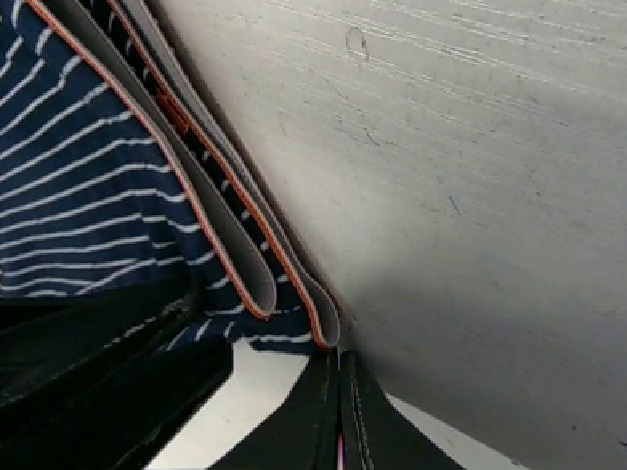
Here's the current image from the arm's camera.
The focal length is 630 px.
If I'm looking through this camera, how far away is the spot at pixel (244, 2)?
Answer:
Approximately 106 mm.
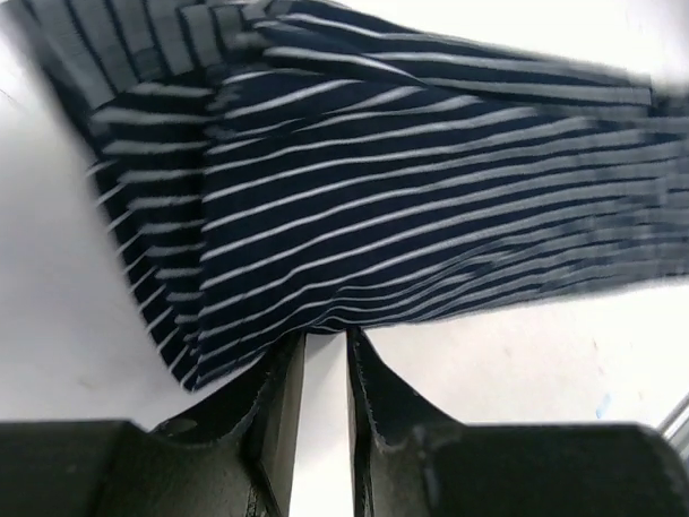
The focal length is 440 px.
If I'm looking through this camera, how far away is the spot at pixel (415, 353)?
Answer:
Approximately 181 mm.
